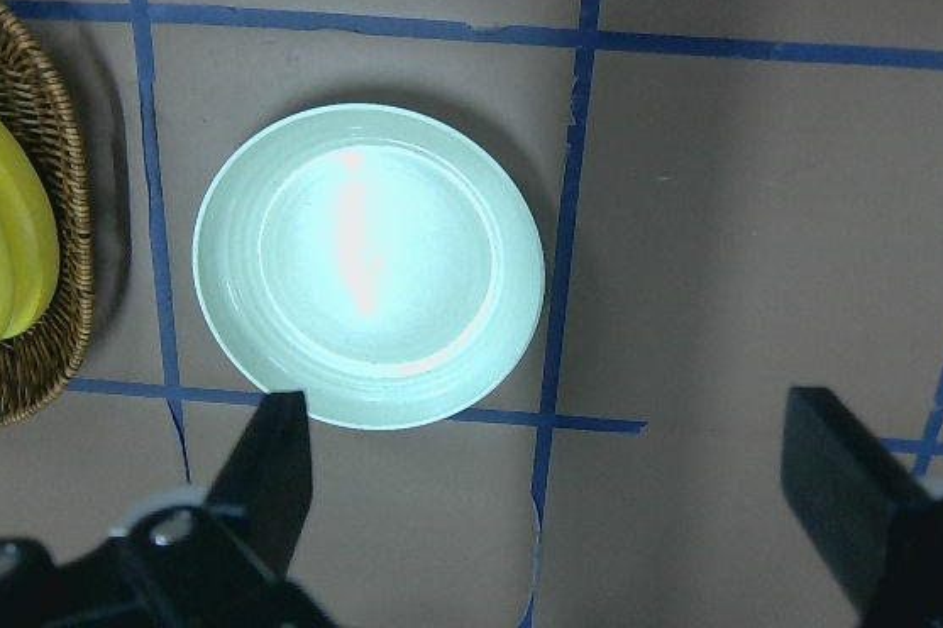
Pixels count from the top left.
| fingertip-to-plate at (369, 264) distance | 30.9 centimeters. |
